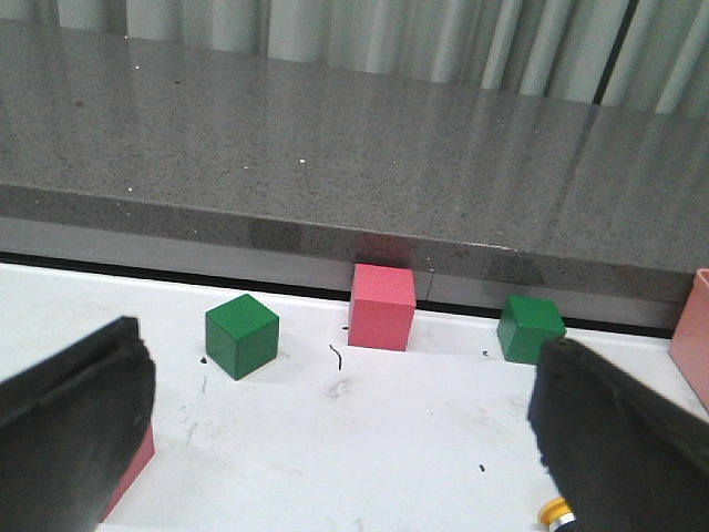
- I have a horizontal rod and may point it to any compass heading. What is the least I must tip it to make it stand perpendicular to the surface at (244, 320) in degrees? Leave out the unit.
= 89
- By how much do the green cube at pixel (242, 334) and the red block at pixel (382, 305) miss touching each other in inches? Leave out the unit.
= 2.8
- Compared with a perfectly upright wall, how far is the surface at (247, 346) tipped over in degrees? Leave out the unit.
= 1
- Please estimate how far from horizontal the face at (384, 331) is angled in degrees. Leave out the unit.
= 90
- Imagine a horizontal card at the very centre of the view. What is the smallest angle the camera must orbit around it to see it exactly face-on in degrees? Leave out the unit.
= 56
